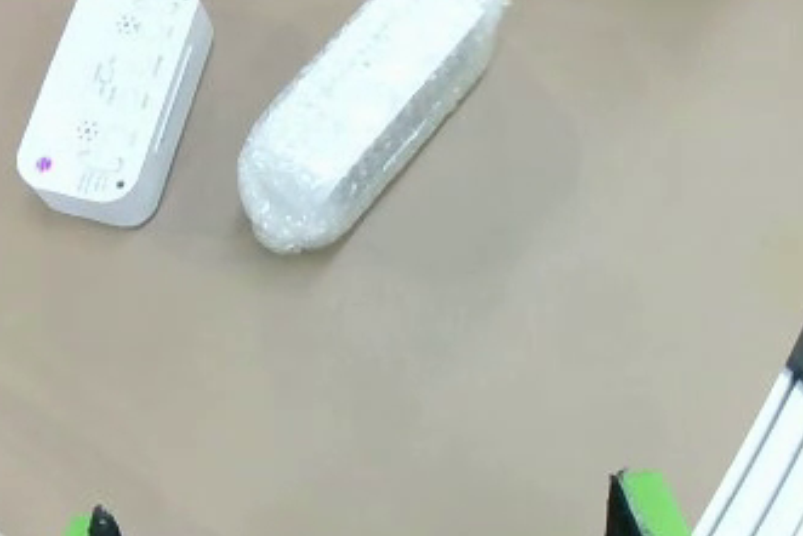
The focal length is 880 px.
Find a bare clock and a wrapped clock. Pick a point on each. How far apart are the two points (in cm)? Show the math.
Bare clock: pixel (117, 95), depth ~ 44.5 cm
Wrapped clock: pixel (377, 95), depth ~ 40.4 cm
Offset in the image plane ~ 13.2 cm
Depth offset = 44.5 - 40.4 = 4.1 cm
Distance = sqrt(offset in the image plane**2 + depth offset**2) = sqrt(13.2**2 + 4.1**2) = 13.8 cm
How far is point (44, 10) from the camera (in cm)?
51.5
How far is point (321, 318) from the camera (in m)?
0.46
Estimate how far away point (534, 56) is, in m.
0.49
